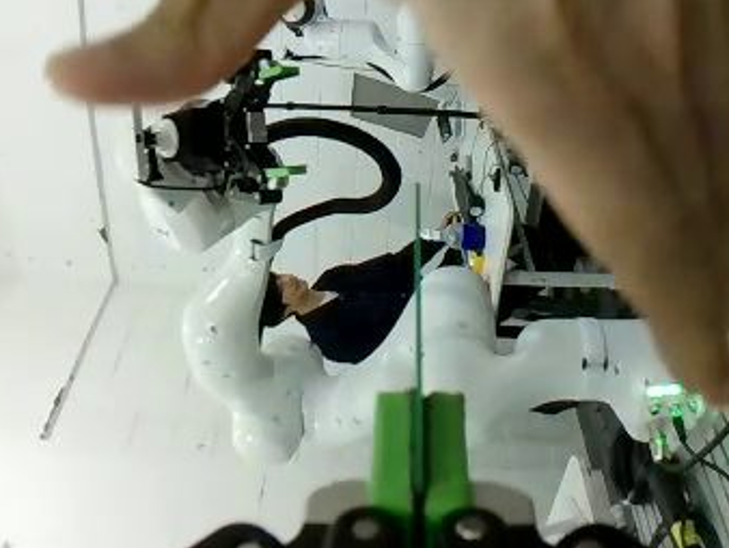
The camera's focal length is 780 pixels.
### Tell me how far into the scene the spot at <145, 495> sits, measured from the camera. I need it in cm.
284.8

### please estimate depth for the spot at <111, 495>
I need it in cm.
282.8

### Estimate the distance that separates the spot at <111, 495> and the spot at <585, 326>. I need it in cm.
238.5

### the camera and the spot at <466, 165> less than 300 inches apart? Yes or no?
yes

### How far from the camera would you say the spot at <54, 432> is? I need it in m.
3.034

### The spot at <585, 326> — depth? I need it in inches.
38.4

